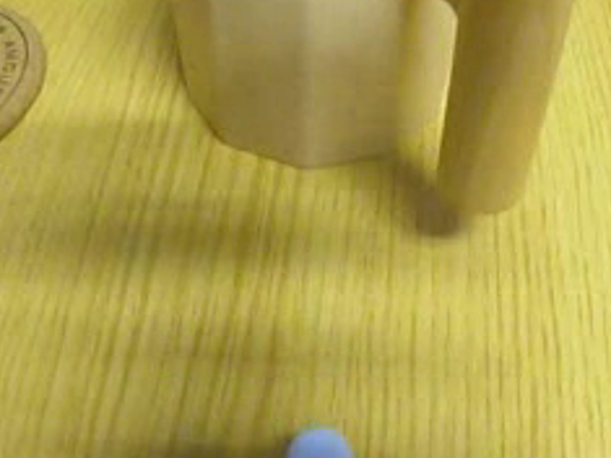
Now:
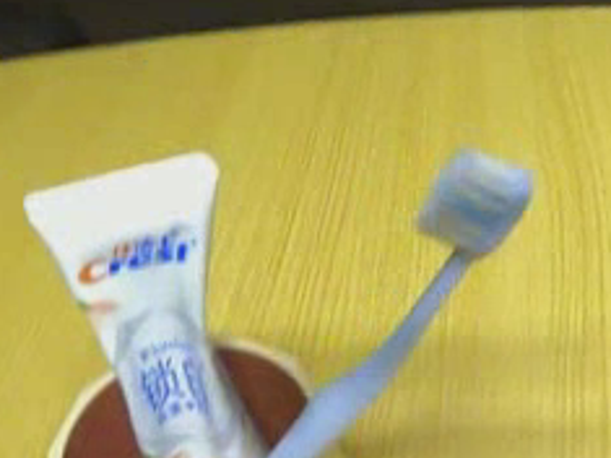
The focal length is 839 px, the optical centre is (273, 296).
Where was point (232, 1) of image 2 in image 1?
out of view
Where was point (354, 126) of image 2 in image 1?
out of view
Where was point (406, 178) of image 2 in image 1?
out of view
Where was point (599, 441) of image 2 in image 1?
out of view
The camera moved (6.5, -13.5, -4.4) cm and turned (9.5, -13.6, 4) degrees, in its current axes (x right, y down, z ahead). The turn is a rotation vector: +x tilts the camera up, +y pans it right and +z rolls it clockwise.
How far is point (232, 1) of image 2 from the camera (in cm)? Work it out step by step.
Match in image 1: out of view, so can't triangulate
Estimated depth ≈ 51.6 cm
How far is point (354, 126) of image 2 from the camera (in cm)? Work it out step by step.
Match in image 1: out of view, so can't triangulate
Estimated depth ≈ 45.2 cm
